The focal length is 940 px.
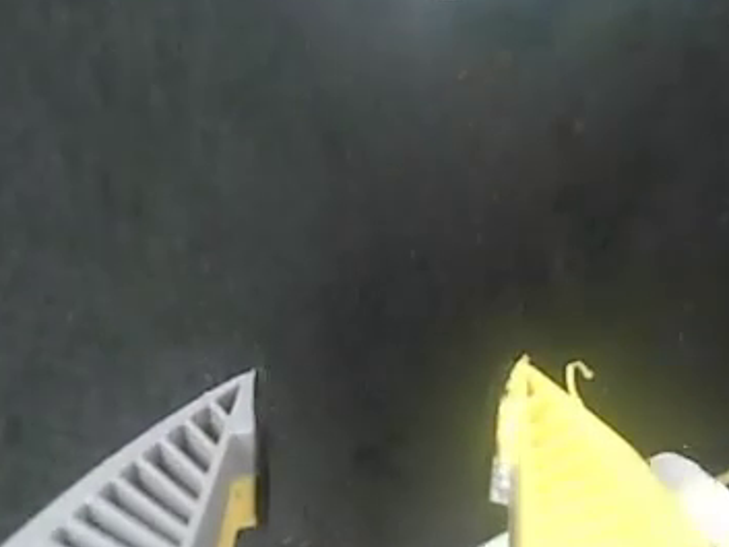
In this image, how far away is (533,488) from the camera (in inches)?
4.15

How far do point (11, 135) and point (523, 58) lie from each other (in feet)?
0.267

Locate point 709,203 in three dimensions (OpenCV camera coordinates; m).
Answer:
(0.054, -0.011, 0.148)

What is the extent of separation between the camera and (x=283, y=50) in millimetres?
148

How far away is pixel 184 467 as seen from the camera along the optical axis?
107 mm

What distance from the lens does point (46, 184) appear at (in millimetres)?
147

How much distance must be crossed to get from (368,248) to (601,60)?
47 millimetres

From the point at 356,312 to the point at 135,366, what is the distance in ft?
0.116

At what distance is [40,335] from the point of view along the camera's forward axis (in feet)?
0.479

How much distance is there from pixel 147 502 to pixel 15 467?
0.180ft

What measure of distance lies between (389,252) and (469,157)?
0.020 metres

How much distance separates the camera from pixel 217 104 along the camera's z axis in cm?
14.8

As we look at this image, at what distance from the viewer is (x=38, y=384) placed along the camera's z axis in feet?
0.478

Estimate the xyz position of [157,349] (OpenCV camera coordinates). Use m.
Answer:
(-0.032, 0.012, 0.146)

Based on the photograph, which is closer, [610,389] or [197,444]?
[197,444]

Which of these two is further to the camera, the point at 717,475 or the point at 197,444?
the point at 717,475

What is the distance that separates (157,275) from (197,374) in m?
0.017

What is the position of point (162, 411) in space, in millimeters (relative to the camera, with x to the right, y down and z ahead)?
(-31, 21, 146)

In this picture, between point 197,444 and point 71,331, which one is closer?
point 197,444

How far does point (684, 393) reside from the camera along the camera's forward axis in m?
0.147

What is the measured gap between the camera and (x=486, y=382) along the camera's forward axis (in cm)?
14.7
